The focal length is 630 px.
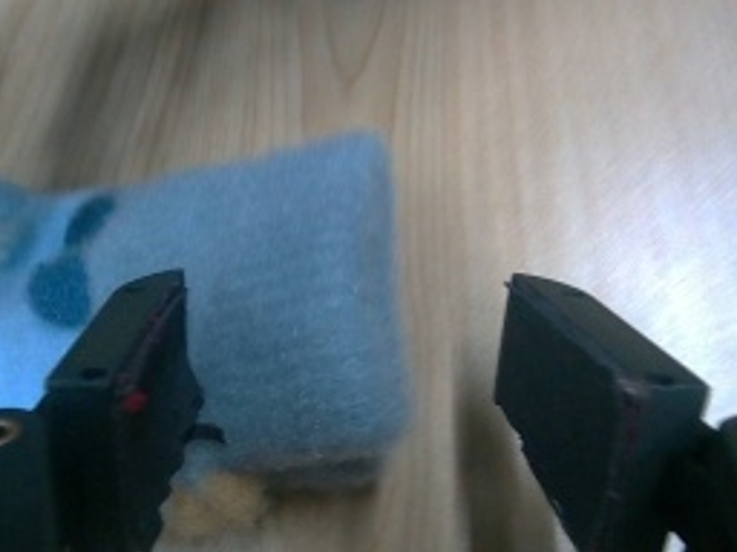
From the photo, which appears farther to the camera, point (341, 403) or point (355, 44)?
point (355, 44)

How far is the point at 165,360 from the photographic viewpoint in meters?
0.075

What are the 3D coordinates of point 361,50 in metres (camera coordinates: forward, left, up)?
(0.167, 0.002, 0.059)

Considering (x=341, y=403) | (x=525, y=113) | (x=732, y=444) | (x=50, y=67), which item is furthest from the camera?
(x=50, y=67)

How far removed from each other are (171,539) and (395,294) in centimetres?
6.7

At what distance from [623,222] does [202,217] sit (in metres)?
0.084

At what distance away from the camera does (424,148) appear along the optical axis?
14.9cm

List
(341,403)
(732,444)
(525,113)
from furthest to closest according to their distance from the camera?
1. (525,113)
2. (341,403)
3. (732,444)

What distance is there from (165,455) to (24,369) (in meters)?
0.055

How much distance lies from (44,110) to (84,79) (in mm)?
15

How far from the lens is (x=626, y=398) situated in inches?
2.83

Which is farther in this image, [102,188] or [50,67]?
[50,67]

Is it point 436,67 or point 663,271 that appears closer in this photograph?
point 663,271

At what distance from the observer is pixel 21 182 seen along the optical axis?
0.165 m

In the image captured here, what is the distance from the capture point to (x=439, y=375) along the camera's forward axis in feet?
0.408

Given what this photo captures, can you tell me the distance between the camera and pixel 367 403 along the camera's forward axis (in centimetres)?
9.8

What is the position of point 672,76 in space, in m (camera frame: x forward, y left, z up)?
(0.148, -0.066, 0.044)

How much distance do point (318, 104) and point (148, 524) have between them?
11.7 cm

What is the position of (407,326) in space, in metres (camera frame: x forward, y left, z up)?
(0.130, -0.008, -0.010)

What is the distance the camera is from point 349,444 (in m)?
0.099

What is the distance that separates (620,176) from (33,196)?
0.427 ft

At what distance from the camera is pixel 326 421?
0.319 ft

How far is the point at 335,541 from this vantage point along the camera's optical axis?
11.3cm
